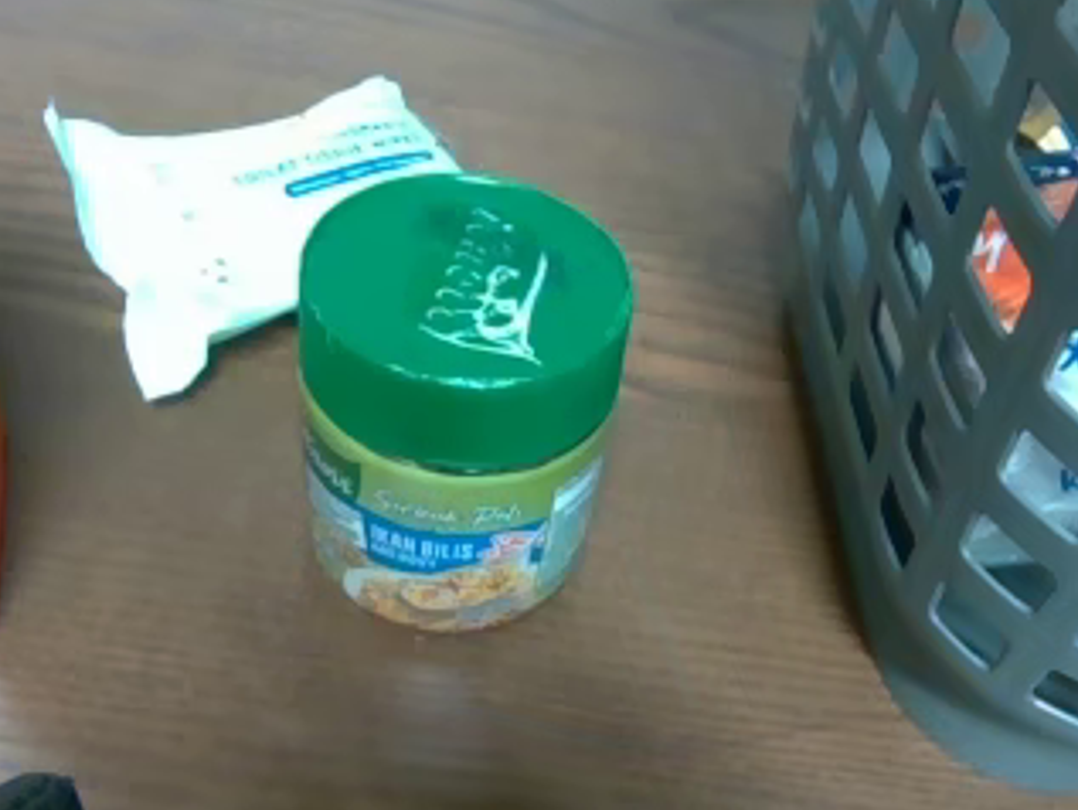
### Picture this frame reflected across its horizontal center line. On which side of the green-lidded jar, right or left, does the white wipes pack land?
left

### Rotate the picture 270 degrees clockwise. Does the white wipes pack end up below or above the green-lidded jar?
below

